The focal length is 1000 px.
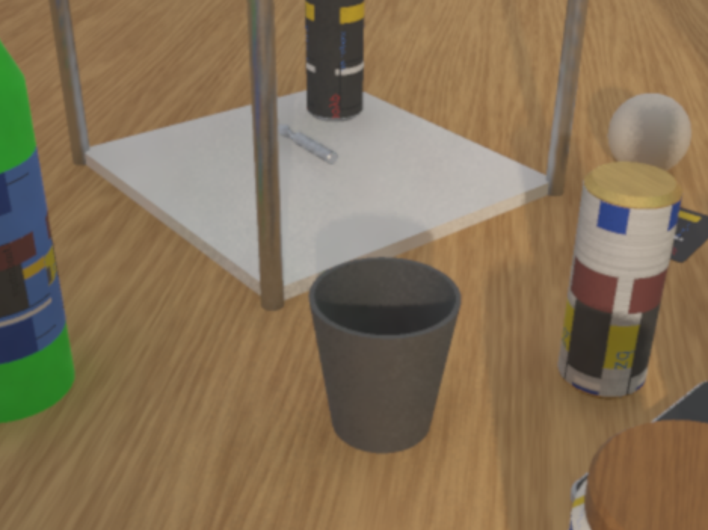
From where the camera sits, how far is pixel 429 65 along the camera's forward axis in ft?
3.60

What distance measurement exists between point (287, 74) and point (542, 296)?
484mm

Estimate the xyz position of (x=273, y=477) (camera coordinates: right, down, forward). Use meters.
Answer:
(-0.043, 0.113, 0.530)

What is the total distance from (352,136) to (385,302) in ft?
1.16

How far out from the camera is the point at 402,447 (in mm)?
547

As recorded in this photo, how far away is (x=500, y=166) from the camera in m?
0.84

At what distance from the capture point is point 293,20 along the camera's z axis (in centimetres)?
123.4

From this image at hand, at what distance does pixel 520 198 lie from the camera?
2.635ft

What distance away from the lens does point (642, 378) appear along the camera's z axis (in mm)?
588

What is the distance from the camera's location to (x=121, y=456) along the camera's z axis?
0.54 m

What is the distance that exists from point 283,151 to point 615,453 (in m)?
0.57

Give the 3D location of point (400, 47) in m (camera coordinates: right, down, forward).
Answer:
(0.054, -0.250, 1.149)

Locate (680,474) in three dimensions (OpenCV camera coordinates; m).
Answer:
(0.110, 0.071, 0.332)

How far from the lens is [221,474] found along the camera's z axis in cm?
53.2

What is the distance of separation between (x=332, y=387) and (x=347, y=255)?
0.19 m

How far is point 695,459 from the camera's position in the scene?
1.111 feet
